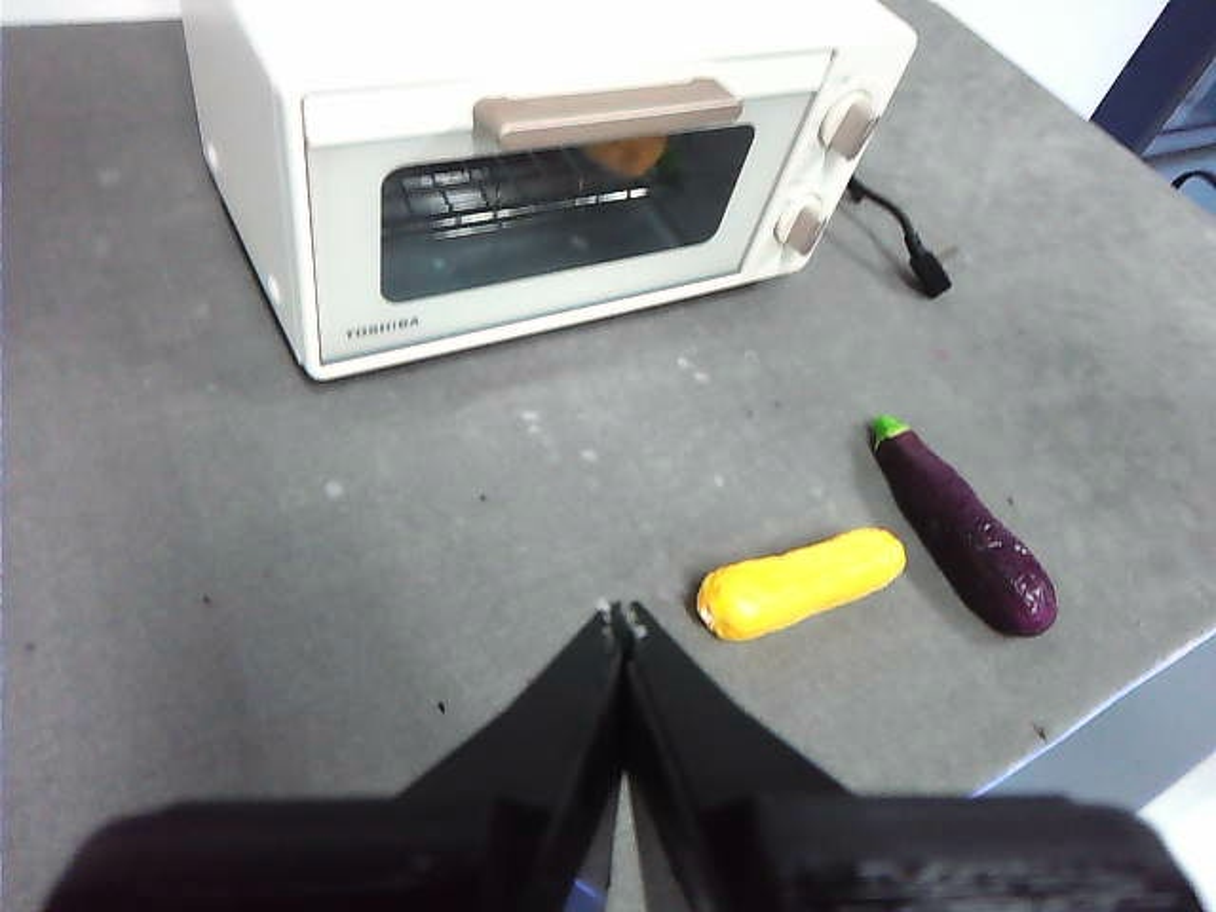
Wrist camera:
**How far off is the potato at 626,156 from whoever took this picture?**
approximately 46.8 cm

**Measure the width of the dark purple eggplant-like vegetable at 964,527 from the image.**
approximately 4.3 cm

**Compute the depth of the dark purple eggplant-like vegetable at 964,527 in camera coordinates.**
approximately 51.2 cm

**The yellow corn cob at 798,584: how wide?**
approximately 3.6 cm

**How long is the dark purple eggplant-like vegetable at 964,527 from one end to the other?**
approximately 15.7 cm

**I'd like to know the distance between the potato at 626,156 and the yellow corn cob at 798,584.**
approximately 24.7 cm

